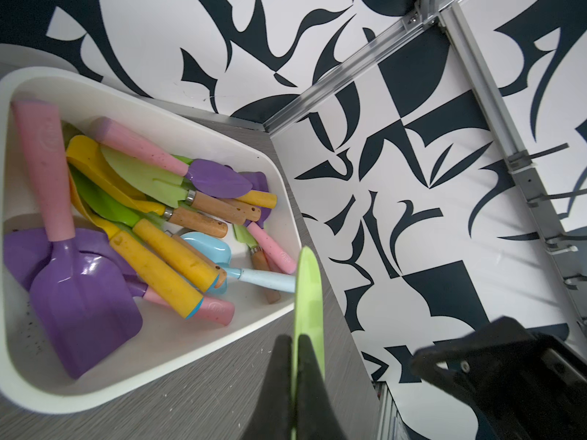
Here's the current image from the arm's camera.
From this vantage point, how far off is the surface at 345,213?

66.2 centimetres

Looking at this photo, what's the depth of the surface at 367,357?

71.2 centimetres

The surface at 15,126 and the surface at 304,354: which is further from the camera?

the surface at 15,126

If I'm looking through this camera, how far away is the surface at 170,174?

29.5 centimetres

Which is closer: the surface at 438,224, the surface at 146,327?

the surface at 146,327

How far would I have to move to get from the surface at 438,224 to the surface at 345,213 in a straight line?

21.3 centimetres

